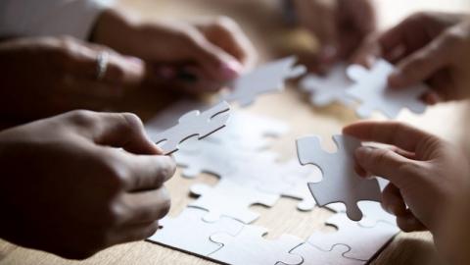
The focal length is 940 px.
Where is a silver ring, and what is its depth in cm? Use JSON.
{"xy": [102, 65], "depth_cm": 65.3}
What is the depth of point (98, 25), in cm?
70.5
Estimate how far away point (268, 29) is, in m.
0.817
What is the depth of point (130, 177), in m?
0.480
